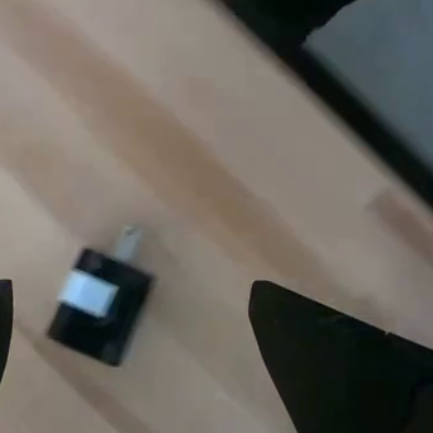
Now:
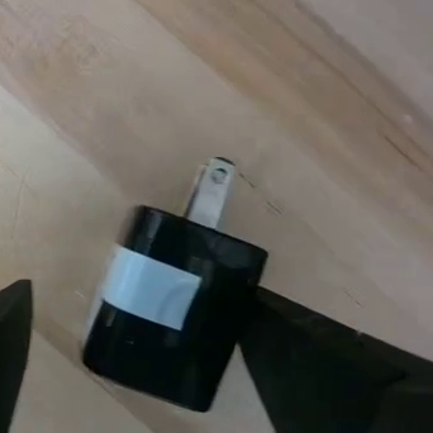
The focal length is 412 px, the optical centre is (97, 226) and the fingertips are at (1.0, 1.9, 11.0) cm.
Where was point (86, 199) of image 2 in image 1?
[52, 242]
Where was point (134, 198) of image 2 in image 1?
[82, 242]
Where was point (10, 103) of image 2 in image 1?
[6, 180]
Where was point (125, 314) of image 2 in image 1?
[73, 307]
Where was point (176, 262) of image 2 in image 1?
[105, 278]
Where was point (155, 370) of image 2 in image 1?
[88, 340]
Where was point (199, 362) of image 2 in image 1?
[114, 336]
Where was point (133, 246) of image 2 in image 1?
[79, 269]
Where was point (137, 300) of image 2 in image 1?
[80, 299]
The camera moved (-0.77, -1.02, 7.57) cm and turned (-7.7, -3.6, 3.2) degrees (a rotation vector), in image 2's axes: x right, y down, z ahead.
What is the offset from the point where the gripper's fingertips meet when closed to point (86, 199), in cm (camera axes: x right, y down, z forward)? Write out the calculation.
Same point in image 1: (52, 242)
Lens distortion: small
Corrected for the turn = (52, 242) rotated by (7.7, 3.6, -3.2) degrees = (77, 188)
Shift in y = 188 - 199 = -11 px
Pixels from centre = 188 - 226 = -38 px
Depth = (focal length * move down - pixels from centre * move ahead) / shift = (412 * (-1.02) - (-38) * 7.57) / (-11) = (-420.24 - (-287.66)) / (-11) = -132.58 / (-11) = 12.1 cm
Right of the camera = (x - centre x) * depth / focal length = (86 - 97) * 12.1 / 412 = -0.3 cm
Down from the camera = (y - centre y) * depth / focal length = (199 - 226) * 12.1 / 412 = -0.8 cm
Offset = (right, down, depth) - fingertips = (-0.3, -0.8, 12.1) - (1.0, 1.9, 11.0) = (-1.3, -2.7, 1.1) cm
Between the fingers? no
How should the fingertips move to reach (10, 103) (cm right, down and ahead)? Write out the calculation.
Same point in image 1: (6, 180)
Lens distortion: small
Corrected for the turn = (6, 180) rotated by (7.7, 3.6, -3.2) degrees = (27, 128)
Shift in y = 128 - 103 = 25 px
Pixels from centre = 128 - 226 = -98 px
Depth = (focal length * move down - pixels from centre * move ahead) / shift = (412 * (-1.02) - (-98) * 7.57) / 25 = (-420.24 - (-741.86)) / 25 = 321.62 / 25 = 12.9 cm
Right of the camera = (x - centre x) * depth / focal length = (10 - 97) * 12.9 / 412 = -2.7 cm
Down from the camera = (y - centre y) * depth / focal length = (103 - 226) * 12.9 / 412 = -3.9 cm
Offset = (right, down, depth) - fingertips = (-2.7, -3.9, 12.9) - (1.0, 1.9, 11.0) = (-3.7, -5.8, 1.9) cm
Between the fingers? no
